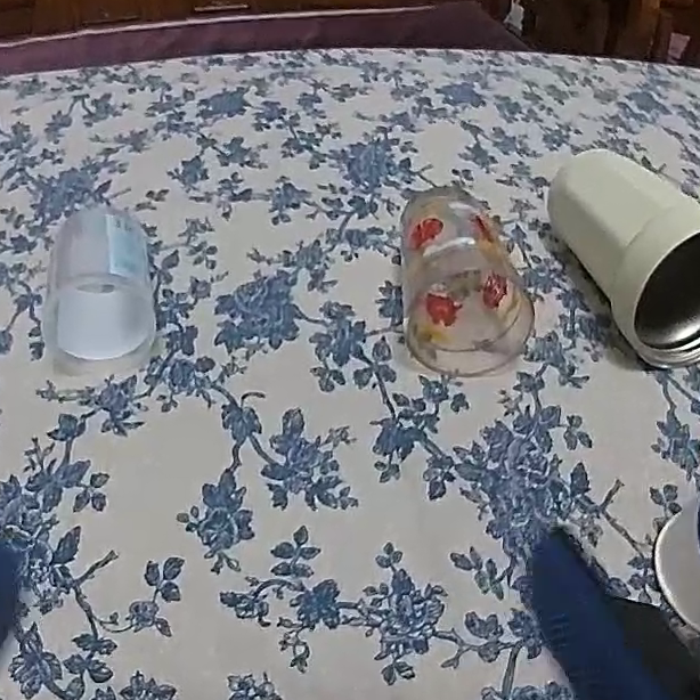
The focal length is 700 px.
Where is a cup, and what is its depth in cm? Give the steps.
Position in the image: (470, 316)
Endpoints: (403, 284), (519, 277)
Size in pixels = √((519 − 403)² + (284 − 277)²) = 116 px
True size ≈ 5.8 cm
Distance from the camera = focal length × true size ÷ size in pixels = 700 × 5.8 ÷ 116 = 35.0 cm
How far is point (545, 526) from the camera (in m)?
0.287
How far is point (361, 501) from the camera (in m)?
0.301
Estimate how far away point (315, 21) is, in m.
1.201
